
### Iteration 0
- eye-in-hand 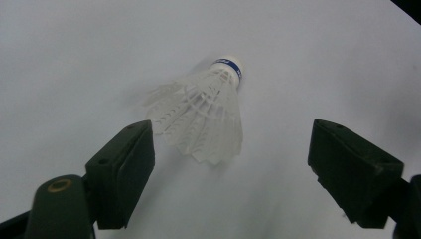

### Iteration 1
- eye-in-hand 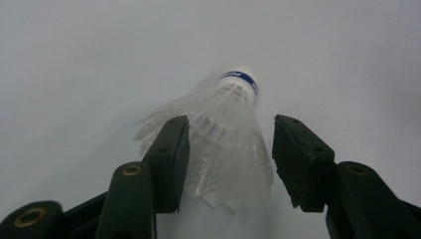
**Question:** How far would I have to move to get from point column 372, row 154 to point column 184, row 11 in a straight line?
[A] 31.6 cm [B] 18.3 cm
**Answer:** [B]

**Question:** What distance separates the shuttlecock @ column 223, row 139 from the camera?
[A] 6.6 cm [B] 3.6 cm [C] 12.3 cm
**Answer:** [C]

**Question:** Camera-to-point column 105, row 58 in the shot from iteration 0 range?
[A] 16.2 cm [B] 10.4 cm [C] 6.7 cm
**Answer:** [A]

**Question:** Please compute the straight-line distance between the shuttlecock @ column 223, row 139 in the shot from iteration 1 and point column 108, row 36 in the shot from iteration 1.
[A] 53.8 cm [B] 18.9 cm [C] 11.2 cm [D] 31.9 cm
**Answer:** [C]

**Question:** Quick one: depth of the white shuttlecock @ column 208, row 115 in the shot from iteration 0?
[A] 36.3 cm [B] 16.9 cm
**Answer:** [B]

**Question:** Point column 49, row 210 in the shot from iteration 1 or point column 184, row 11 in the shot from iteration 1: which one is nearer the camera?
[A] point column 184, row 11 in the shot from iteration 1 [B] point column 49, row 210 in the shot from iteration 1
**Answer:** [B]

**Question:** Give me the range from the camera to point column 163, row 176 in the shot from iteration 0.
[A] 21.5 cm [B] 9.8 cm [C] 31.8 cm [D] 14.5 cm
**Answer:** [D]

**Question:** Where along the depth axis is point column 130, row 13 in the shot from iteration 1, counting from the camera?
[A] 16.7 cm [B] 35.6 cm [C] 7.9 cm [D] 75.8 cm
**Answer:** [A]

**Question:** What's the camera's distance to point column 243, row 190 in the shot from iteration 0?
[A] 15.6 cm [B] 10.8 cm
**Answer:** [A]

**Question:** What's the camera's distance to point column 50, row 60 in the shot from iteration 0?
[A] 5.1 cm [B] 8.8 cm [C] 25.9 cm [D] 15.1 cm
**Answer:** [D]

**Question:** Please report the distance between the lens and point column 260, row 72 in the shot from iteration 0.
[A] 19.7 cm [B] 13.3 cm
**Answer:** [A]

